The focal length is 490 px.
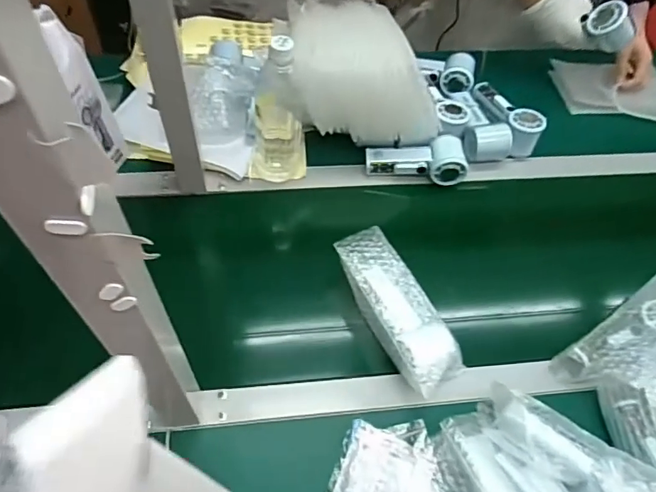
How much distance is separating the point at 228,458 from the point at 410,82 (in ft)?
1.746

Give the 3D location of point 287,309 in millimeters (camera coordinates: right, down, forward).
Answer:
(-88, 137, 1046)

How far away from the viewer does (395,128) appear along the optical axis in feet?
2.371

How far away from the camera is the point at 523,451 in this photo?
49.7 cm

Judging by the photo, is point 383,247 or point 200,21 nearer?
point 383,247

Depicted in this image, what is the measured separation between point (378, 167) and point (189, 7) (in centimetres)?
109.0

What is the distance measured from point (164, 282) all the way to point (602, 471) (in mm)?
739

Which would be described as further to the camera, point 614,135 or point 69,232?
point 614,135

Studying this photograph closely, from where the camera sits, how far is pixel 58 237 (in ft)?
0.787

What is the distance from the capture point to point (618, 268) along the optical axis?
3.870ft

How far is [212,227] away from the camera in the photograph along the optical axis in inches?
36.18

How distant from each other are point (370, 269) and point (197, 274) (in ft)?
1.485

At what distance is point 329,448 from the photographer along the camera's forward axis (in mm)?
581

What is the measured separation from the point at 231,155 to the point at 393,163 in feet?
0.809

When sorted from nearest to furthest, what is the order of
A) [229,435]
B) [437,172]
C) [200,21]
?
[229,435], [437,172], [200,21]

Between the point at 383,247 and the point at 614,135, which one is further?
the point at 614,135

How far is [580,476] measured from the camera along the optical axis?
49.0 centimetres

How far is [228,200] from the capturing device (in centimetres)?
90.6

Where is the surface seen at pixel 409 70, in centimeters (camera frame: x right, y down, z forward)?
(10.9, -23.4, 66.6)

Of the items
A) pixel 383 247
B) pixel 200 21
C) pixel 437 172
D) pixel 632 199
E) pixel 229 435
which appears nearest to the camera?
pixel 229 435

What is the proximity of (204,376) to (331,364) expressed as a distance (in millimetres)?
269

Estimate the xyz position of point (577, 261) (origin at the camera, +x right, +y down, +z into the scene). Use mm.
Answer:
(615, 39, 1220)

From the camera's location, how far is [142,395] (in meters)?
0.243
